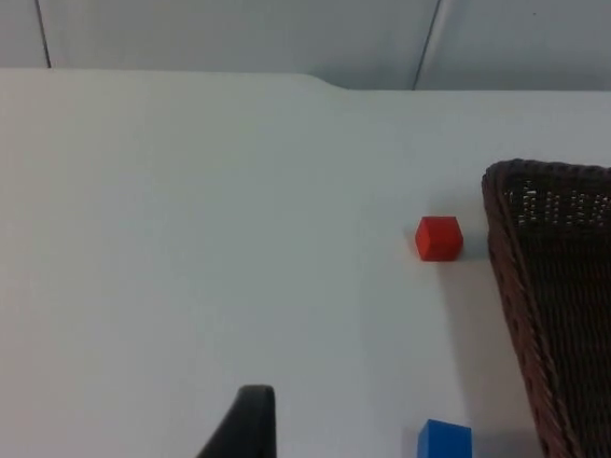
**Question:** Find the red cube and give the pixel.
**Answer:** 440,238

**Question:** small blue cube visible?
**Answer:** yep

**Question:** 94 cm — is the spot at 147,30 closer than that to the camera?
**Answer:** yep

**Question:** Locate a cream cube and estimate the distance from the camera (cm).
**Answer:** I'd need a view that shows the cream cube, and this one doesn't.

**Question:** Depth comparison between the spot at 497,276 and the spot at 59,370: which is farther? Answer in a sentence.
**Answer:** Between the spot at 59,370 and the spot at 497,276, the one that lies farther from the camera is the spot at 497,276.

